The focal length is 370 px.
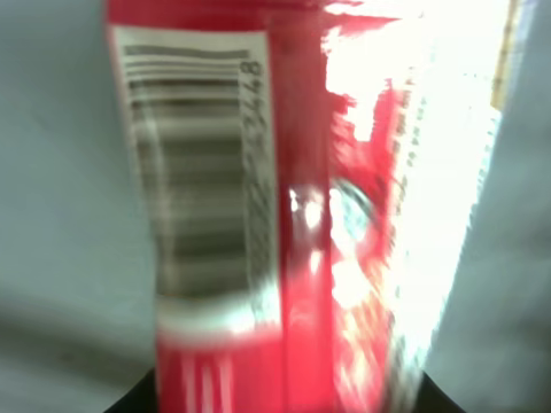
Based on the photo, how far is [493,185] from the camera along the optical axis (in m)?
0.127

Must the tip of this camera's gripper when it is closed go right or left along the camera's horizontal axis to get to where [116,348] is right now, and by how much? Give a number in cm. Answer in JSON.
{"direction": "left", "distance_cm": 5.7}

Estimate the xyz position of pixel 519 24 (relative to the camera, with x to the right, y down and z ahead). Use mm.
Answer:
(76, -56, 114)

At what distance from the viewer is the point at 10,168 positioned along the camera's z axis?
11.6 cm

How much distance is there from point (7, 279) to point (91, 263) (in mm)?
28

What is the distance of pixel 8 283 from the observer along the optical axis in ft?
0.410

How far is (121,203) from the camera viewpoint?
0.400 feet

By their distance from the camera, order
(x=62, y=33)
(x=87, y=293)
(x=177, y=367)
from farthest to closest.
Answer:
(x=87, y=293), (x=62, y=33), (x=177, y=367)

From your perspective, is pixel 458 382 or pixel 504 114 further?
pixel 458 382

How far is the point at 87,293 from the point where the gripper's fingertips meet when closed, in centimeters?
7.3

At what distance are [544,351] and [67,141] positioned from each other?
17.9 centimetres

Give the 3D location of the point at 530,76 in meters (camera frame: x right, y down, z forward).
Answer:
(0.083, -0.042, 0.120)

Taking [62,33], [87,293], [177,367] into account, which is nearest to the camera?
[177,367]

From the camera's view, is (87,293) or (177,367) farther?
(87,293)

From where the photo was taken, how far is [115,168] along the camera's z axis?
0.119 meters

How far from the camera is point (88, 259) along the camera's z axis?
126mm

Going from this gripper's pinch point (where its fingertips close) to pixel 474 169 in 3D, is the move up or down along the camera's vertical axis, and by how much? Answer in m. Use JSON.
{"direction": "up", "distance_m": 0.046}

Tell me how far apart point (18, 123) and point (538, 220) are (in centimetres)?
17.5

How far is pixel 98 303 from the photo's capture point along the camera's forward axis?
0.130 meters

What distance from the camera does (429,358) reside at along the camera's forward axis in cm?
14.0

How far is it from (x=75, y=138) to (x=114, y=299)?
0.056m

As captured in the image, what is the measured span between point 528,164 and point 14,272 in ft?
0.583

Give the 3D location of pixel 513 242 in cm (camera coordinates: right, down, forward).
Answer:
(8.5, 1.3, 13.2)

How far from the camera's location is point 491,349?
0.139 meters

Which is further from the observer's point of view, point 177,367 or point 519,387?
point 519,387

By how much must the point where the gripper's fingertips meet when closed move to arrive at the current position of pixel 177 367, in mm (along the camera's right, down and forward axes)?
(-18, -3, -25)
